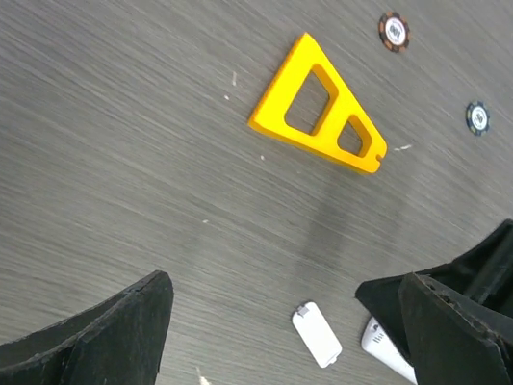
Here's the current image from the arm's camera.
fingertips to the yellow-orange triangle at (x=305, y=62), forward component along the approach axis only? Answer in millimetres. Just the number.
256
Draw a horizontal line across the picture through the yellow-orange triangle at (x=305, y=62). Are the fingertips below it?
Yes
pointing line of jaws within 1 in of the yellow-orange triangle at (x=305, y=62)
No
